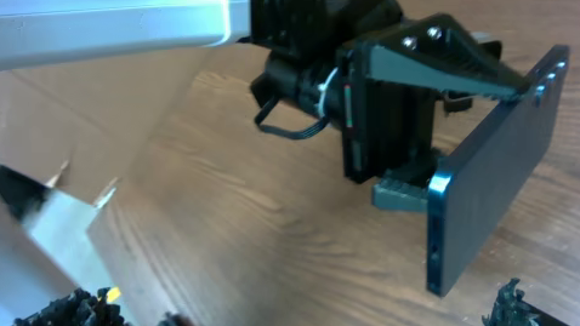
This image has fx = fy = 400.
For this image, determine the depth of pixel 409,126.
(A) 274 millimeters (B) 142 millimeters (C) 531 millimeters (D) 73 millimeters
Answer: A
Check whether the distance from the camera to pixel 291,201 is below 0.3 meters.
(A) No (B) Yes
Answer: A
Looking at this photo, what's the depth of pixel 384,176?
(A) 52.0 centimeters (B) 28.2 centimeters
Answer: B
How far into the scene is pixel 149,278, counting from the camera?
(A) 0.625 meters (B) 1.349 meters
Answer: A
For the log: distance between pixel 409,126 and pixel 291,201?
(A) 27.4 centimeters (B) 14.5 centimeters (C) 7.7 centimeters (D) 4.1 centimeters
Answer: A
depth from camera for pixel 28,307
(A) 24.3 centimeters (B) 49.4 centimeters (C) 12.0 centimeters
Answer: A
